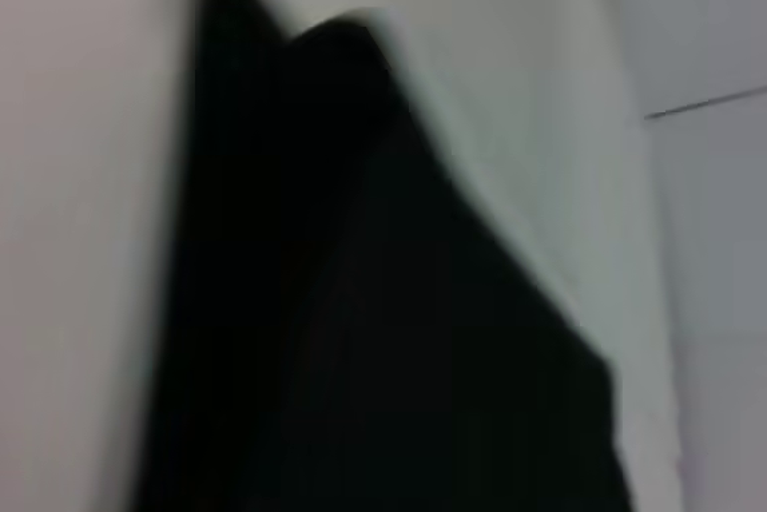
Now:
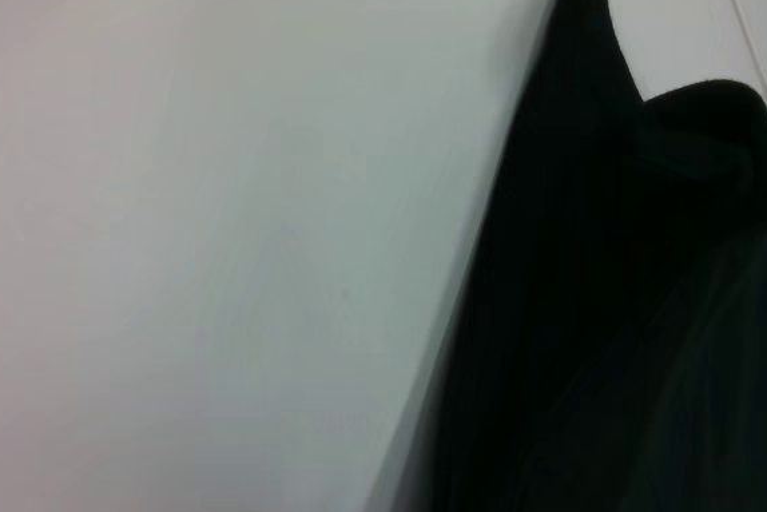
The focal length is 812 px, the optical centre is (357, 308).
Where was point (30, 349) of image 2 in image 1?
out of view
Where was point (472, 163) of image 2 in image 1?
[136, 113]
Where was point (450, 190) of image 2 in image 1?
[119, 137]
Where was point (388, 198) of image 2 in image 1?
[58, 146]
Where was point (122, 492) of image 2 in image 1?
out of view
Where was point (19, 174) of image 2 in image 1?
out of view
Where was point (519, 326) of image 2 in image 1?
[205, 246]
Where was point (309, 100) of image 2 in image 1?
out of view
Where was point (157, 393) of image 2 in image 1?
out of view
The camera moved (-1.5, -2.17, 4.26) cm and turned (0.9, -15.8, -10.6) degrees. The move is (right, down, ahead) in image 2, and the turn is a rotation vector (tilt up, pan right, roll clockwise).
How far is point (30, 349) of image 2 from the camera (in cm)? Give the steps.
Match in image 1: out of view, so can't triangulate
Depth by eye ≈ 12.0 cm
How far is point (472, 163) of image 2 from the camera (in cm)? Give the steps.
Match in image 1: (136, 113)
Lens distortion: small
Corrected for the turn = (136, 113) rotated by (-0.9, 15.8, 10.6) degrees = (401, 116)
Parallax in x = 401 − 472 = -71 px
Pixels from centre = 401 − 357 = 44 px
Depth = (focal length × move right − pixels from centre × move ahead) ÷ parallax = (812 × (-1.5) − 44 × 4.26) ÷ (-71) = (-1218 − 187.44) ÷ (-71) = -1405.44 ÷ (-71) = 19.8 cm
